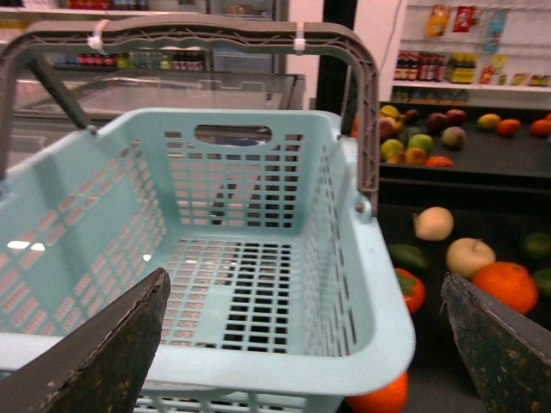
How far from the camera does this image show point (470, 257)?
2.155 ft

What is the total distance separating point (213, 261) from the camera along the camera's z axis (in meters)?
0.481

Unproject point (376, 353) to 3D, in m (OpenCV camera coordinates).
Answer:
(0.047, 0.066, 0.158)

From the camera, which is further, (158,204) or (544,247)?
(544,247)

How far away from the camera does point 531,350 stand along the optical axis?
0.230 ft

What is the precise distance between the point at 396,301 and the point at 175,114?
0.381 m

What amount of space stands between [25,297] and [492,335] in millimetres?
334

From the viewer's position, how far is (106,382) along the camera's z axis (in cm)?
7.0

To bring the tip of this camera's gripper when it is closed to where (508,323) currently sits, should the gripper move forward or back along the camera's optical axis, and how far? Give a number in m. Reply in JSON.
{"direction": "back", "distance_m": 0.025}

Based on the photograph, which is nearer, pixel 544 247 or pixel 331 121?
pixel 331 121

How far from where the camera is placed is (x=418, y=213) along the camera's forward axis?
2.868 ft

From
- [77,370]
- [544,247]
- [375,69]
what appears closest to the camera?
[77,370]

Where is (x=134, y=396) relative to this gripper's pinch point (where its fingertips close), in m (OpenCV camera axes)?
(-0.043, 0.024, -0.019)

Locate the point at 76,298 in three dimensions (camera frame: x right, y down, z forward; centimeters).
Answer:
(-20.1, 8.9, 34.4)

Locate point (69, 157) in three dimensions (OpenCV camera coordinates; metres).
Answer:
(-0.208, -0.053, 0.344)

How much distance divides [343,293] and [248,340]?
0.592ft

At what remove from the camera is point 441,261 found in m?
0.721

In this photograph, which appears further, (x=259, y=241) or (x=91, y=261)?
(x=259, y=241)

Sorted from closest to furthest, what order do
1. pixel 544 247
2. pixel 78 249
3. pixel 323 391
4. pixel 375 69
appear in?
1. pixel 323 391
2. pixel 375 69
3. pixel 78 249
4. pixel 544 247

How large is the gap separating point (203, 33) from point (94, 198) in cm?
23.3

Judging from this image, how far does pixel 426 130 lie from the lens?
143.3 centimetres

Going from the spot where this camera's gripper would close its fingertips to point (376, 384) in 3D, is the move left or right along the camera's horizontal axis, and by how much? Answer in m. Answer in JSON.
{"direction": "right", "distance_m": 0.034}

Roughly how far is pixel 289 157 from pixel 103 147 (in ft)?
0.761

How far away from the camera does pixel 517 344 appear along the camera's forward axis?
7.3cm

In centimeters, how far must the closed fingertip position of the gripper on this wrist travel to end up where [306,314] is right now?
32.0

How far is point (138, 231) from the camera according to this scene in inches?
18.54

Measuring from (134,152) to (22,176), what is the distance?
7.23 inches
